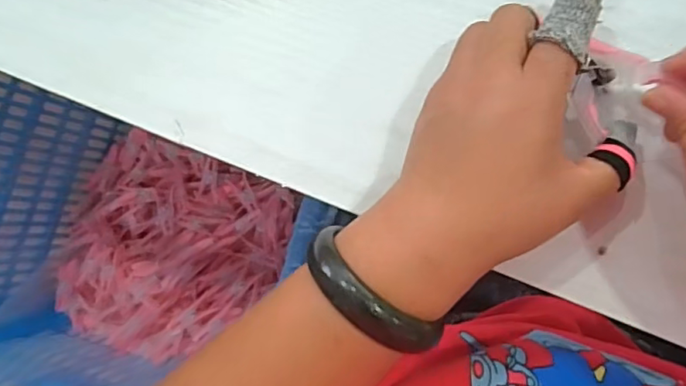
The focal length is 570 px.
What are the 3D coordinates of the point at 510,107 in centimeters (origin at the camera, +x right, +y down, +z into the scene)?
(6.9, -3.5, 22.6)

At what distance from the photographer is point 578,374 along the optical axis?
1.072 feet

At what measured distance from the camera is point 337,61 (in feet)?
1.011

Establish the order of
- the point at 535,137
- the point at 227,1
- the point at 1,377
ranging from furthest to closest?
the point at 1,377 > the point at 227,1 > the point at 535,137

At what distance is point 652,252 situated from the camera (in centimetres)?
26.9

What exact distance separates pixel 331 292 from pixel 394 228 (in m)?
0.036

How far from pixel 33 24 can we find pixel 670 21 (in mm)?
349

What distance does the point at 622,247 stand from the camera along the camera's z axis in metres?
0.271

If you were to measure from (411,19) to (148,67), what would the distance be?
0.147 meters

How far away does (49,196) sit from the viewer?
3.230 feet

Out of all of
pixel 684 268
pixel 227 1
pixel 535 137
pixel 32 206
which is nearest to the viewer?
pixel 535 137

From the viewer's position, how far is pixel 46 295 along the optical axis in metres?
1.002

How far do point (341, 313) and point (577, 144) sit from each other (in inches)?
5.62

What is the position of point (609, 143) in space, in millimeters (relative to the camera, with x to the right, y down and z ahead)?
(122, -22, 248)

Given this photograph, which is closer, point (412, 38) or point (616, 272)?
point (616, 272)

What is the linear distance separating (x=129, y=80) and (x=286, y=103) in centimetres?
8.9

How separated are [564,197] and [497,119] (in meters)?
0.046

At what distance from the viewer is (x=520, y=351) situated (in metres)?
0.327

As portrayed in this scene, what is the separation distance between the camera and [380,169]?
298 millimetres

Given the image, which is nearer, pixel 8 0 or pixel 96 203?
pixel 8 0

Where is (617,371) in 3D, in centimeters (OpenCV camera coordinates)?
(16.5, 10.7, 33.3)

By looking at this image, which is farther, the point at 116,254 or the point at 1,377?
the point at 116,254

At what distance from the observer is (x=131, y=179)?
3.469 ft
